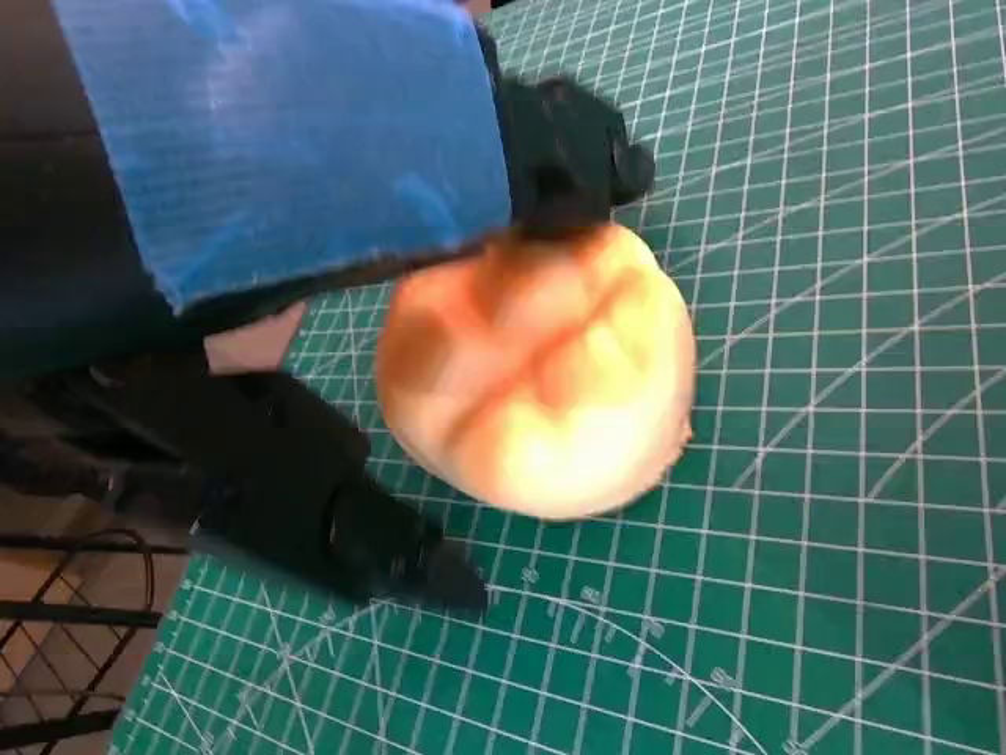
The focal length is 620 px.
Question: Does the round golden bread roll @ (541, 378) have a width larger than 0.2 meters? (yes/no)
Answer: No.

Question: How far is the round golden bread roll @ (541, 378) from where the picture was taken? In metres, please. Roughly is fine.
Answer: 0.12

